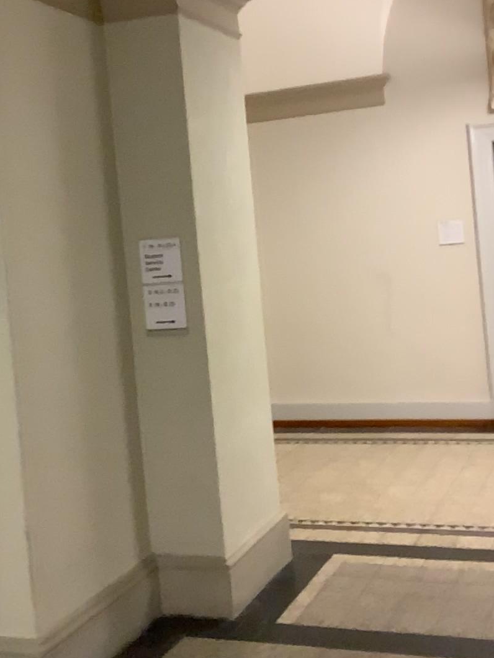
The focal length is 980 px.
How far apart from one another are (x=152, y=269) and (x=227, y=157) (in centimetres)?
80

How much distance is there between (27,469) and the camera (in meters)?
3.76

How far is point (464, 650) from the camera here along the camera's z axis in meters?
3.96

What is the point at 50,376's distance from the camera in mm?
3921

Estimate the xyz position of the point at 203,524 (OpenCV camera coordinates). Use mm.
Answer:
(-200, 904, 4633)

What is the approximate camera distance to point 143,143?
4.42 m

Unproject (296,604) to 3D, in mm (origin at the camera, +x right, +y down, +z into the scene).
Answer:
(226, 1242, 4575)

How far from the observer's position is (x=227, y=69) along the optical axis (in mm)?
4788

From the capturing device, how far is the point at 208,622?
447cm

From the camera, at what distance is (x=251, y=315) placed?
4.99m

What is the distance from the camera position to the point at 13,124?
12.5 ft

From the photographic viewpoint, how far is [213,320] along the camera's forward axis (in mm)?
4700

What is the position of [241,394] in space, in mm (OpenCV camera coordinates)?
(-29, 323, 4904)
